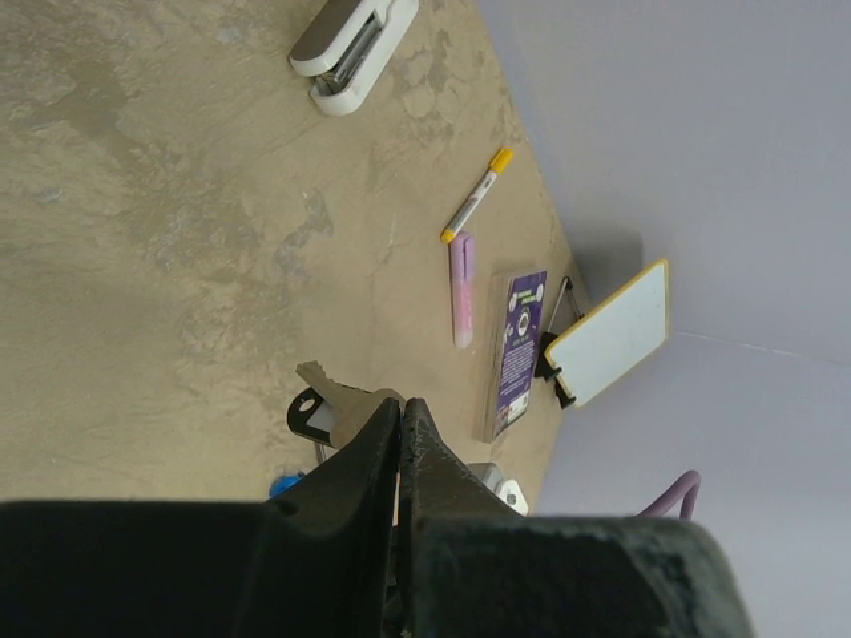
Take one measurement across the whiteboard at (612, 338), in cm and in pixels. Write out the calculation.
True size: about 21.2 cm
Edges: (559, 380), (668, 295)
Size in the image = sqrt((668 - 559)^2 + (380 - 295)^2) = 138 px
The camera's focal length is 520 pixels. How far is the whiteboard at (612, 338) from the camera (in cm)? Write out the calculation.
Distance from the camera = focal length * true size / size in the image = 520 * 21.2 / 138 = 79.9 cm
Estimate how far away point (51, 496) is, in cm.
22.9
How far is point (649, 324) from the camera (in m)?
0.832
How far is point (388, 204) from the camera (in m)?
0.394
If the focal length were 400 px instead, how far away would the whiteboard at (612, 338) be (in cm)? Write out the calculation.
Distance from the camera = focal length * true size / size in the image = 400 * 21.2 / 138 = 61.4 cm
